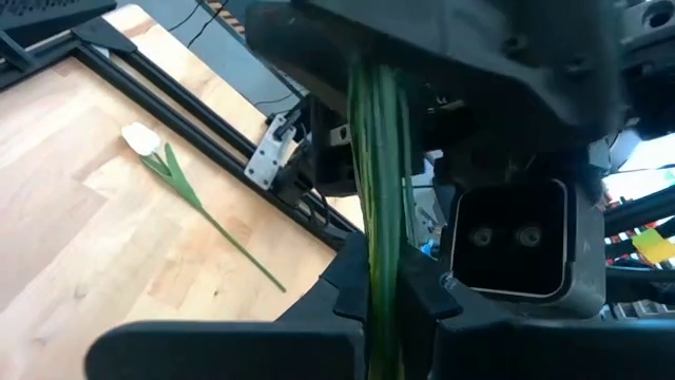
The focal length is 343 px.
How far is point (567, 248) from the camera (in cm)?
11.3
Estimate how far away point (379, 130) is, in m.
0.087
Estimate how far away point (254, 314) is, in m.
0.486
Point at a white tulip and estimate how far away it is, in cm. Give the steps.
Position in the image: (140, 138)
Endpoints: (128, 125), (154, 151)
Span in the image = √((154 − 128)² + (151 − 125)²) = 37 px
True span ≈ 5.1 cm
Distance from the camera = focal length × true span / span in the image = 343 × 5.1 / 37 = 47.3 cm
